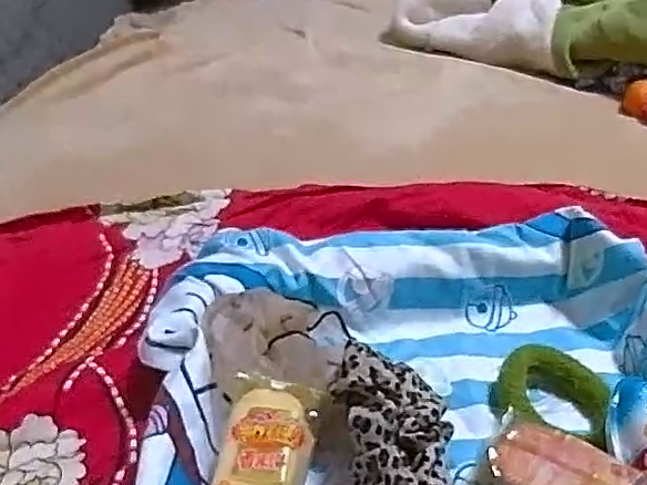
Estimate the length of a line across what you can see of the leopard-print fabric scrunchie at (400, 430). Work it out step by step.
True size ≈ 5.1 cm
Opposite edges: (353, 452), (451, 426)
Apparent size = √((451 - 353)² + (452 - 426)²) = 101 px
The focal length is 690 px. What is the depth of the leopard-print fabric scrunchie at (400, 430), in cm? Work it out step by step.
Distance from the camera = focal length × true size / apparent size = 690 × 5.1 / 101 = 34.8 cm
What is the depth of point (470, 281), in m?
0.452
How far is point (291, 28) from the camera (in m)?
1.208
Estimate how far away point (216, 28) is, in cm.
123.6
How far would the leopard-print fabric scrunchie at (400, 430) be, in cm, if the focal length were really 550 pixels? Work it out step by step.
Distance from the camera = focal length × true size / apparent size = 550 × 5.1 / 101 = 27.8 cm
